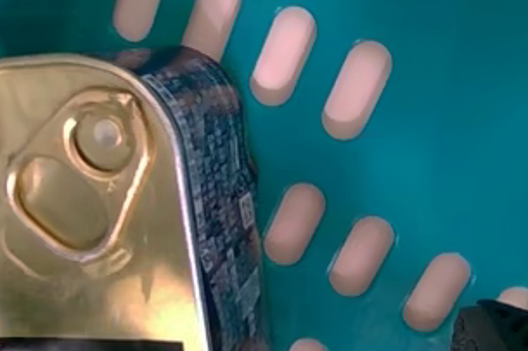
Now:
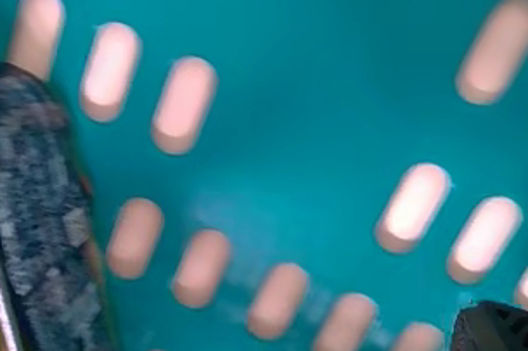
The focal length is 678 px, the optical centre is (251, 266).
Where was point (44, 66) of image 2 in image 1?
[216, 50]
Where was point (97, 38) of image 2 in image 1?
[275, 22]
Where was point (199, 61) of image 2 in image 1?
[377, 45]
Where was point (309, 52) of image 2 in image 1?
[492, 37]
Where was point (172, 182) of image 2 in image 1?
[338, 168]
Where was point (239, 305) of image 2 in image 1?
[397, 295]
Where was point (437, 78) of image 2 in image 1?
out of view
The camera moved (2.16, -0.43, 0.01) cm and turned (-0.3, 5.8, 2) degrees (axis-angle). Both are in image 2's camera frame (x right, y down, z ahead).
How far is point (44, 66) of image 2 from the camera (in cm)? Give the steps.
Match in image 1: (216, 50)
Lens distortion: small
With the camera's turn undone = (216, 50) rotated by (0.3, -5.8, -2) degrees = (139, 46)
Parallax in x = 139 - 44 = 95 px
Pixels from centre = 139 - 251 = -112 px
Depth = (focal length * move right - pixels from centre * move ahead) / parallax = (678 * 2.16 - (-112) * 0.01) / 95 = (1464.48 - (-1.12)) / 95 = 1465.6 / 95 = 15.4 cm
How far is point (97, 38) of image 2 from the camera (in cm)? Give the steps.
Match in image 1: (275, 22)
Lens distortion: small
With the camera's turn undone = (275, 22) rotated by (0.3, -5.8, -2) degrees = (198, 18)
Parallax in x = 198 - 97 = 101 px
Pixels from centre = 198 - 251 = -53 px
Depth = (focal length * move right - pixels from centre * move ahead) / parallax = (678 * 2.16 - (-53) * 0.01) / 101 = (1464.48 - (-0.53)) / 101 = 1465.01 / 101 = 14.5 cm
